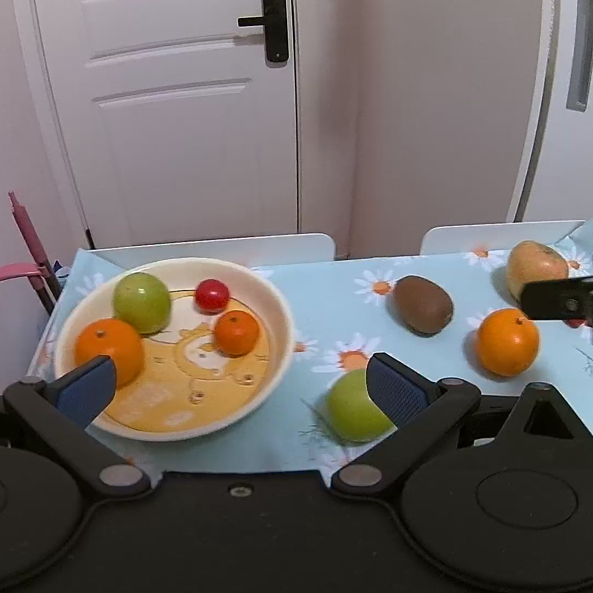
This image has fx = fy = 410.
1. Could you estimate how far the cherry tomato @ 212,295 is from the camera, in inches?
Close to 14.4 inches.
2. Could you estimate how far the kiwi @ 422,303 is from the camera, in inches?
Close to 13.1 inches.
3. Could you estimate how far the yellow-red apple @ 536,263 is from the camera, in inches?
Close to 12.6 inches.
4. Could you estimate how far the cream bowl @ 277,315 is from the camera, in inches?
Close to 13.4 inches.
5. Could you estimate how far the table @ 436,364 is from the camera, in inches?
Close to 12.3 inches.
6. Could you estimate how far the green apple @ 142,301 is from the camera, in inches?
Close to 13.2 inches.
